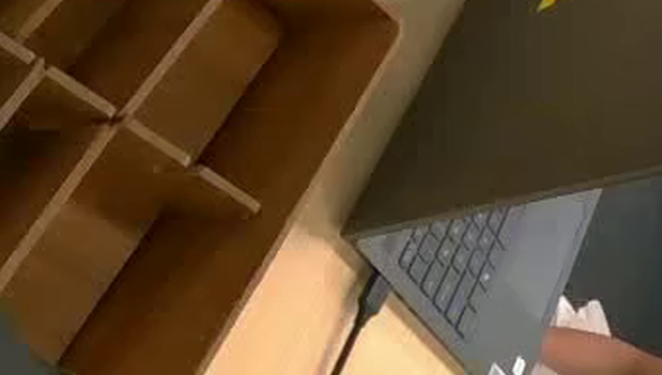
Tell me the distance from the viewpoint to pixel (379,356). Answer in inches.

20.7 in

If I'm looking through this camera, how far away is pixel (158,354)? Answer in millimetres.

276 mm

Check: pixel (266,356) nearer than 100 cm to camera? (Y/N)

Y

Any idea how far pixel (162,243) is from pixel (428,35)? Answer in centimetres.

27.9 cm

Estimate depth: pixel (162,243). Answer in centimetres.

32.4 cm

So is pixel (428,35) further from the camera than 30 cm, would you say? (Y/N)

Y

